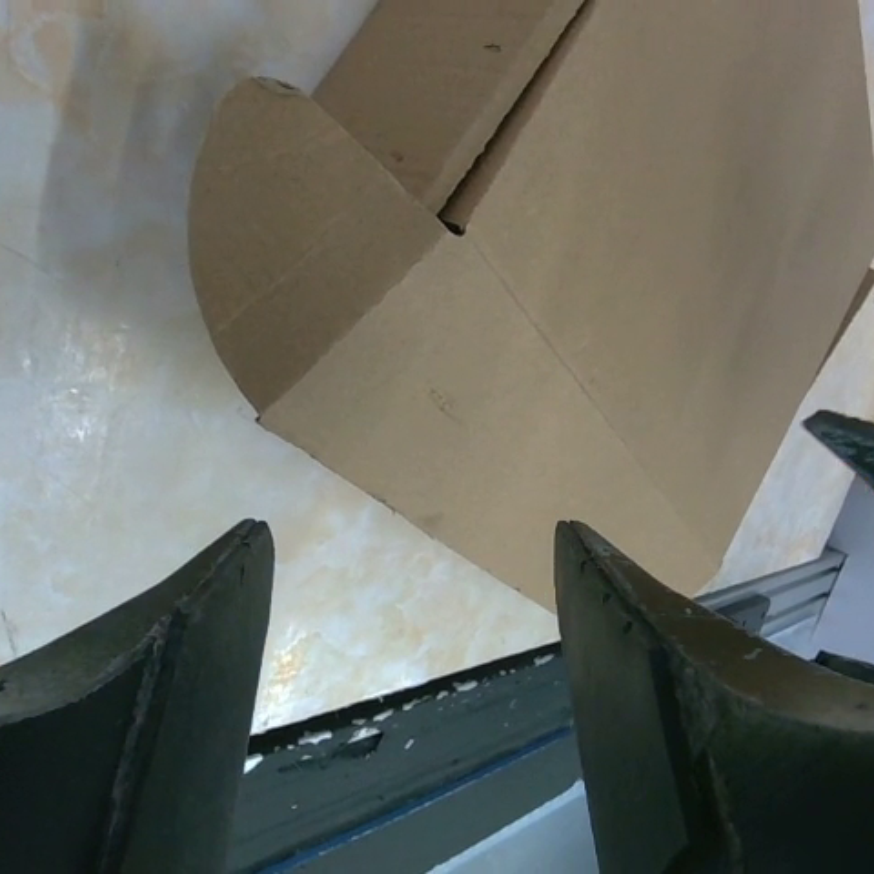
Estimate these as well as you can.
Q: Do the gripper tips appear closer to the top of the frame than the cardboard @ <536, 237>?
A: No
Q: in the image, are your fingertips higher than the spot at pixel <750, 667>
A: Yes
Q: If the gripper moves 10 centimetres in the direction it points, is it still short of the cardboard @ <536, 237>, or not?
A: No
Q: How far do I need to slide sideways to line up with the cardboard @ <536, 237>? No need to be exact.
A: Right by 3 centimetres
